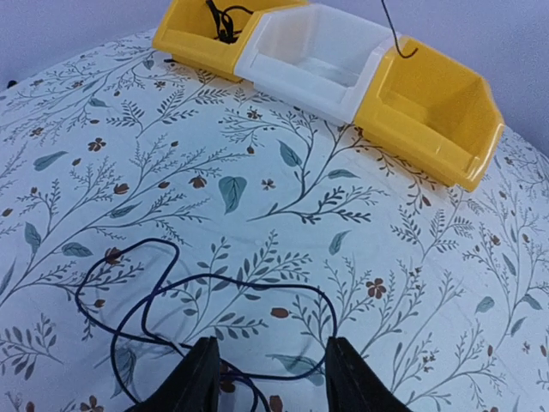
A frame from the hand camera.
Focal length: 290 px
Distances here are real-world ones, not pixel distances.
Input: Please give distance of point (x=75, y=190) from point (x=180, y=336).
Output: Roughly 5.2 inches
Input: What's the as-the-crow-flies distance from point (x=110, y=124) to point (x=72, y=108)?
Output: Roughly 2.5 inches
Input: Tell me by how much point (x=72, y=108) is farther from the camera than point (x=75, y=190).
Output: Roughly 2.4 inches
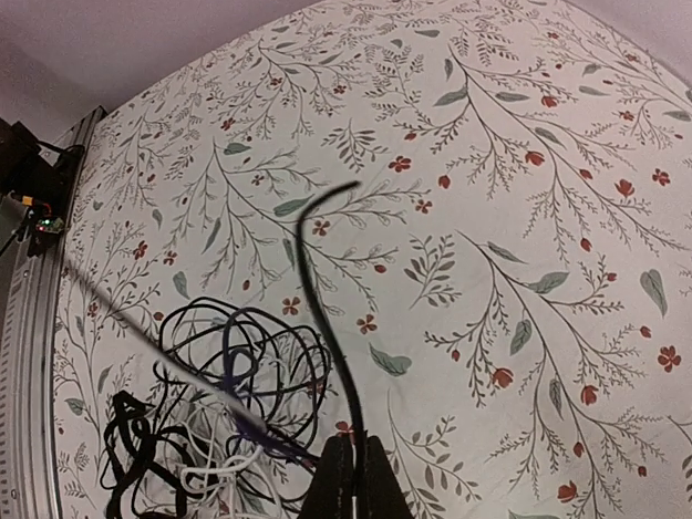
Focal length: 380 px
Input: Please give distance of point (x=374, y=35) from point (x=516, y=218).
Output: Roughly 11.7 inches
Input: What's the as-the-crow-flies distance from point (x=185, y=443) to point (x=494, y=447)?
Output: Roughly 7.6 inches
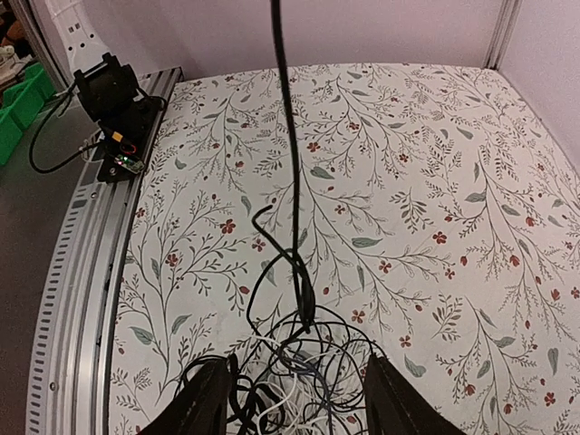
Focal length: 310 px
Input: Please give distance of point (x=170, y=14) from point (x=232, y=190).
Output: Roughly 16.3 inches
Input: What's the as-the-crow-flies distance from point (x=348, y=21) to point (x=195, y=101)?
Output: Roughly 13.5 inches
